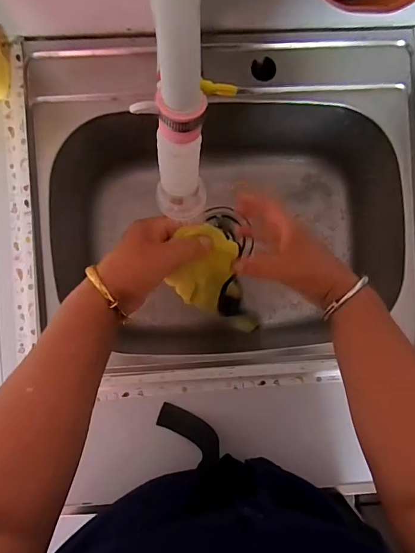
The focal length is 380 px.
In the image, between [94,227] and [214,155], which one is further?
[214,155]

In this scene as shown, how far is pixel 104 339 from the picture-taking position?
12.38 inches

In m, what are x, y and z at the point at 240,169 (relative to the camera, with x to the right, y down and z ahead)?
(0.057, -0.180, 0.655)

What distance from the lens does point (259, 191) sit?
2.202 ft

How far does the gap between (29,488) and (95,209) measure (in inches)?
15.41

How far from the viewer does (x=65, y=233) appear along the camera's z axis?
511 millimetres

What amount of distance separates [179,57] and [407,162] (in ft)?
1.339

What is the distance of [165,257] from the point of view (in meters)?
0.343

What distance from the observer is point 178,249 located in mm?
348

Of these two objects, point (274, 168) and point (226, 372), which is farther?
point (274, 168)

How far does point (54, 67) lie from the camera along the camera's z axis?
1.708 ft

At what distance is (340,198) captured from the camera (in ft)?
2.137

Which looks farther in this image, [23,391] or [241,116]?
[241,116]

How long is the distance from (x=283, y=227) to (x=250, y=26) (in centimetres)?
26.4

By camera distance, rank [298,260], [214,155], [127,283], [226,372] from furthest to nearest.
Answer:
1. [214,155]
2. [226,372]
3. [298,260]
4. [127,283]

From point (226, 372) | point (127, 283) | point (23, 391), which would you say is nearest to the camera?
point (23, 391)

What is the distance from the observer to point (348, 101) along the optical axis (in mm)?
512

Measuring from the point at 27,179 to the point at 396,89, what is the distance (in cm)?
48.5

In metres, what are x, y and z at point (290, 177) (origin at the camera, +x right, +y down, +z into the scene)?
(0.142, -0.168, 0.660)

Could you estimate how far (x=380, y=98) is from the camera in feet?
1.668

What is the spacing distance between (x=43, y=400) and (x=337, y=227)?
54.7 centimetres

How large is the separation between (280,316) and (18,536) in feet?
1.677

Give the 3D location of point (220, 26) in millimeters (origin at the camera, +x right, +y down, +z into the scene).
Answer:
(16, -291, 464)
